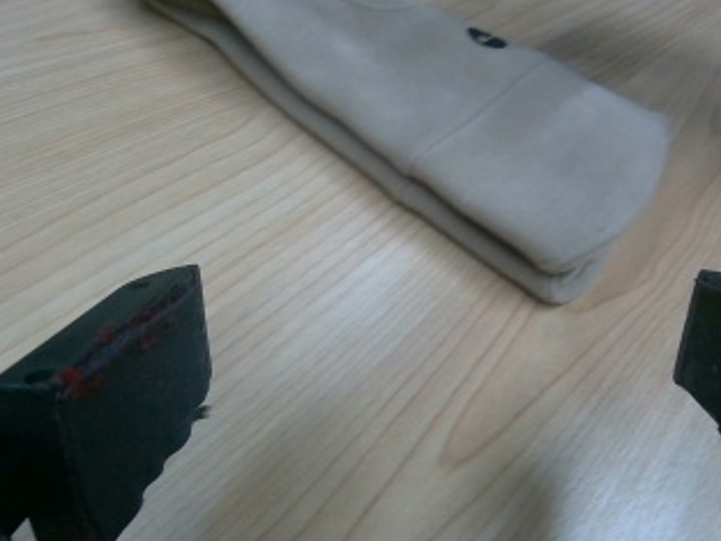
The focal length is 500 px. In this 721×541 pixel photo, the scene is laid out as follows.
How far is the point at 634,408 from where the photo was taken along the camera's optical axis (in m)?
0.123

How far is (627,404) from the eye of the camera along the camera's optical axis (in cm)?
12.3

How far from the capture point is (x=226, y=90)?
19.8 centimetres

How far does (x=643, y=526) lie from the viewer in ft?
0.345

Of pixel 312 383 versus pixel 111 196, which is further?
pixel 111 196

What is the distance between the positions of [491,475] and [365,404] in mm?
33

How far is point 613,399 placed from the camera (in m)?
0.124

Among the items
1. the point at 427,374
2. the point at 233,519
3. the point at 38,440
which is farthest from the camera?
the point at 427,374

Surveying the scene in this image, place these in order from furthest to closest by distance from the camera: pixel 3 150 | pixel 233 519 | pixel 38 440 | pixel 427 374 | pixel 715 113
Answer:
pixel 715 113 > pixel 3 150 > pixel 427 374 > pixel 233 519 > pixel 38 440

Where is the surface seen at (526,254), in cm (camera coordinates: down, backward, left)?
(-0.5, -13.8, -4.7)

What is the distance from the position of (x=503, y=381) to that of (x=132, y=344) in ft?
0.297

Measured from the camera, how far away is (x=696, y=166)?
186 millimetres

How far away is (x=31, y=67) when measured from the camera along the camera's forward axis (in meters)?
0.200

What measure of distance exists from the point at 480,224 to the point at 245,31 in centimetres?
11.3

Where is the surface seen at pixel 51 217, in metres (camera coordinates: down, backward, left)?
(-0.016, -0.153, 0.090)

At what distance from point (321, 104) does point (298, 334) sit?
3.44 inches

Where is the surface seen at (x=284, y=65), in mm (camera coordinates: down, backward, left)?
(-73, -181, 27)

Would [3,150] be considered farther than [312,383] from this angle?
Yes

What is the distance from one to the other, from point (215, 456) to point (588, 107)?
144 mm

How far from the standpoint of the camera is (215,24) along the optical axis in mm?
213

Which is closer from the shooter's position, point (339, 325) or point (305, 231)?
point (339, 325)

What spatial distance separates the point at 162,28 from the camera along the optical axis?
0.737 feet

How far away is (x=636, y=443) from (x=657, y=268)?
62 mm
